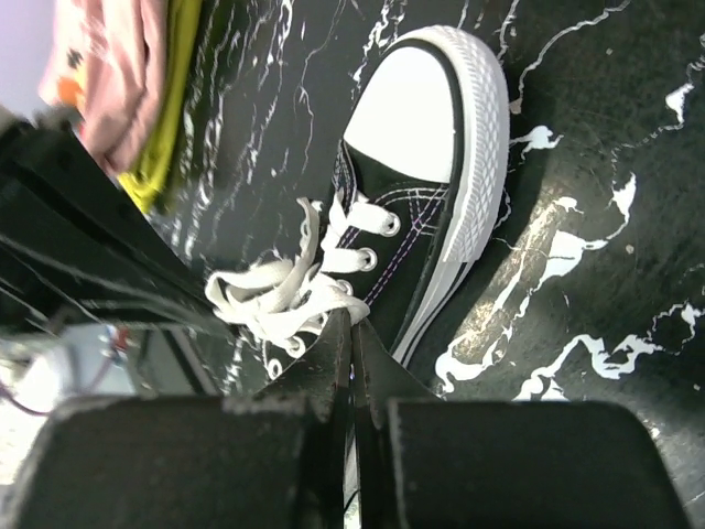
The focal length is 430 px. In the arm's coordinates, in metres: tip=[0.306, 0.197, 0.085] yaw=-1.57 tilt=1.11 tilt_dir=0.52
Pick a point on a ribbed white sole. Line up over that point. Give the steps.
Ribbed white sole: at (476, 65)
Where the gripper would land: (468, 311)
Error right in the image: about 0.028 m
Error up in the image: about 0.095 m
Image right, in the arm's axes = (cos(yaw), sin(yaw)) = (cos(-1.57), sin(-1.57)) = (0.001, -1.000)
Image up, in the arm's axes = (-sin(yaw), cos(yaw)) = (1.000, 0.001)
Move = error right * image right + error up * image up = 0.028 * (0.001, -1.000) + 0.095 * (1.000, 0.001) = (0.095, -0.028) m
New position = tip + move = (0.306, 0.197) + (0.095, -0.028) = (0.401, 0.169) m
Length of the move = sqrt(0.095^2 + (-0.028)^2) = 0.099 m
Lined up before moving (within 0.02 m)? 0.099 >= 0.02, so no
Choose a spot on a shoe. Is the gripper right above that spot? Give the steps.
Shoe: at (408, 219)
Where the gripper would land: (468, 311)
Error right in the image: about 0.000 m
Error up in the image: about 0.040 m
Image right, in the arm's axes = (cos(yaw), sin(yaw)) = (cos(-1.57), sin(-1.57)) = (0.001, -1.000)
Image up, in the arm's axes = (-sin(yaw), cos(yaw)) = (1.000, 0.001)
Move = error right * image right + error up * image up = 0.000 * (0.001, -1.000) + 0.040 * (1.000, 0.001) = (0.040, 0.000) m
New position = tip + move = (0.306, 0.197) + (0.040, 0.000) = (0.346, 0.197) m
Length of the move = sqrt(0.040^2 + 0.000^2) = 0.040 m
Lined up (within 0.02 m)? 0.040 >= 0.02, so no
